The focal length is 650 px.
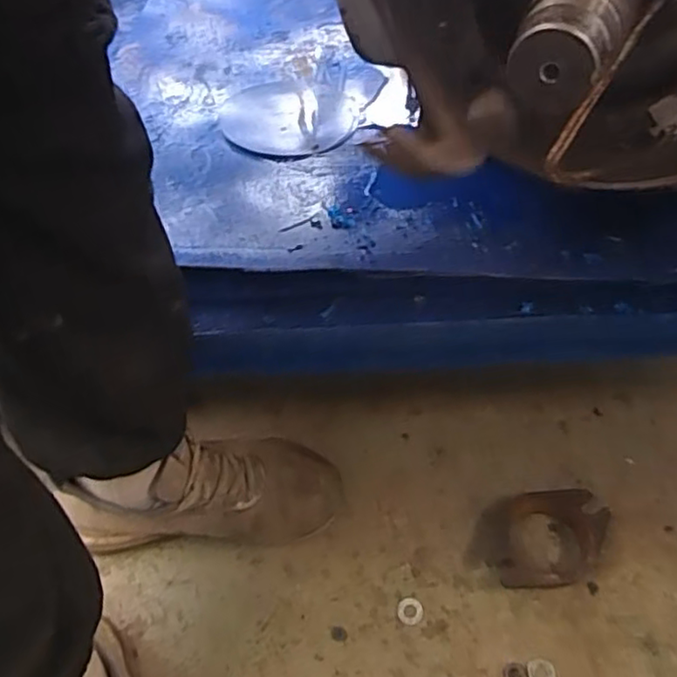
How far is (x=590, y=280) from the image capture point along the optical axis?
57.8 centimetres

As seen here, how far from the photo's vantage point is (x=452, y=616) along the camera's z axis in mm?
625

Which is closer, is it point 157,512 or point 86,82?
point 86,82

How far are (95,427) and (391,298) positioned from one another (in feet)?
0.922

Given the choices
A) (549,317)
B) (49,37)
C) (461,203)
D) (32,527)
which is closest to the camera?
(49,37)

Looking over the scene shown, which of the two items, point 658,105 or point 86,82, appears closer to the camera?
point 86,82

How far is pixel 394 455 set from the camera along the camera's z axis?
0.740m

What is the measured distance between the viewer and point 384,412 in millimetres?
776

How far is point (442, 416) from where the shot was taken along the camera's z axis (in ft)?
2.516

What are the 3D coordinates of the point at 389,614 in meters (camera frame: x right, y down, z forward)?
(0.050, 0.269, 0.631)

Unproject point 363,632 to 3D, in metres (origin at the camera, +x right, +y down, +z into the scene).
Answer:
(0.024, 0.282, 0.623)

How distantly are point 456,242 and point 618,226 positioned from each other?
5.92 inches

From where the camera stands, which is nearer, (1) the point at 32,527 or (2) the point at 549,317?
(1) the point at 32,527

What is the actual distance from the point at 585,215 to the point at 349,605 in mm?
445

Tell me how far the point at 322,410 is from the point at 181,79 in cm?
45.4

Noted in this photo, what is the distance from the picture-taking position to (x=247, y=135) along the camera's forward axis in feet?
2.477

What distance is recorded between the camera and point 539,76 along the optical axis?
356 mm

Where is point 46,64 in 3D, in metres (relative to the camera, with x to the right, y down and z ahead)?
(-0.151, -0.142, 0.336)

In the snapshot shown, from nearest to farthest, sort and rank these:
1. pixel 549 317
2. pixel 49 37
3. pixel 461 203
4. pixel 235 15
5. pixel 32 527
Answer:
pixel 49 37, pixel 32 527, pixel 549 317, pixel 461 203, pixel 235 15

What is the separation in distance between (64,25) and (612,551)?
64.6 centimetres

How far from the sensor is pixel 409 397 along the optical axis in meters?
0.788

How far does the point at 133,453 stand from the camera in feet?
1.841

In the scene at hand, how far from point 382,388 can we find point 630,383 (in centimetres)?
29.4
